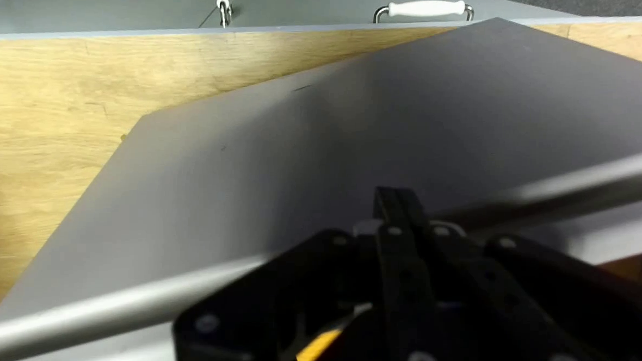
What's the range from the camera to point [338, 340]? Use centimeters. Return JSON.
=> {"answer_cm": 8.6}
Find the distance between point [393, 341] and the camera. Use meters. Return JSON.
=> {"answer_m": 0.074}
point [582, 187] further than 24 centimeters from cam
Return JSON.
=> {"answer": false}
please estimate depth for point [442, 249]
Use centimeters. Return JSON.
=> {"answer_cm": 11.8}
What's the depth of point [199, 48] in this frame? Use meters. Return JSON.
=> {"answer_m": 0.426}
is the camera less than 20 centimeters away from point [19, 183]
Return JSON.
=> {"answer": false}
